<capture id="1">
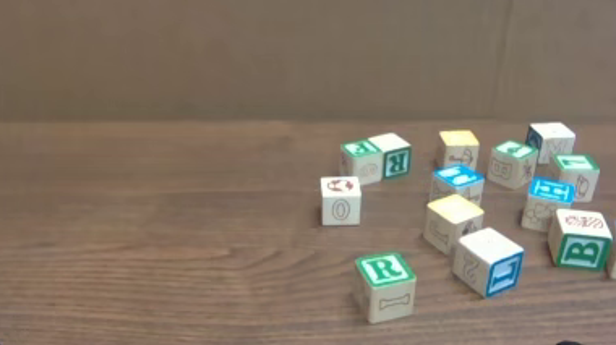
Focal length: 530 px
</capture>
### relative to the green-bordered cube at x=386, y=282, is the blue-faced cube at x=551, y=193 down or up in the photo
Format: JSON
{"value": "up"}

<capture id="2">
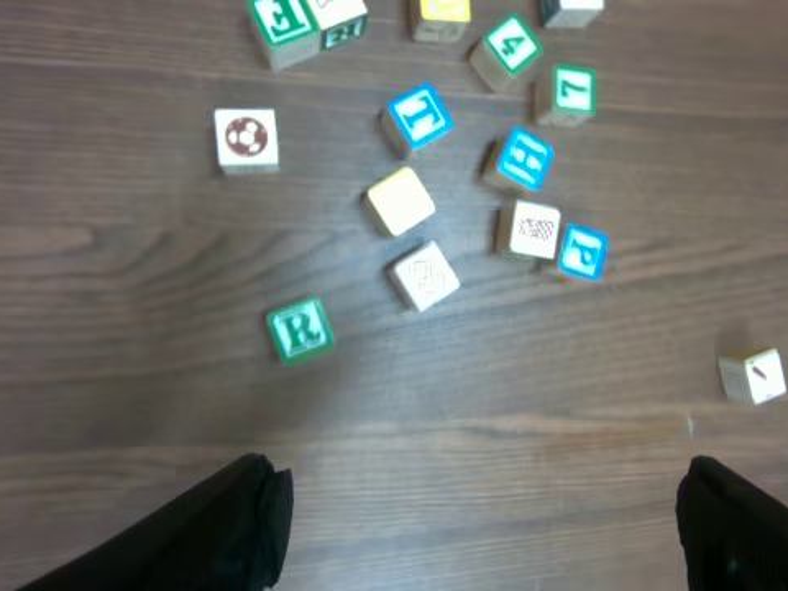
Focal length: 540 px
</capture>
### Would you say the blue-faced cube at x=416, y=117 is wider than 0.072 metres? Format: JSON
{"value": false}

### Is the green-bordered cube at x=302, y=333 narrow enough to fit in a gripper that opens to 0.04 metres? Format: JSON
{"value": true}

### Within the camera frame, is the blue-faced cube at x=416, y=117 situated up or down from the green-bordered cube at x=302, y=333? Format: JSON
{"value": "up"}

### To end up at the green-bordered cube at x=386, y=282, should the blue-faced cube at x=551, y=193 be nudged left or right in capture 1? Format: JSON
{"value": "left"}

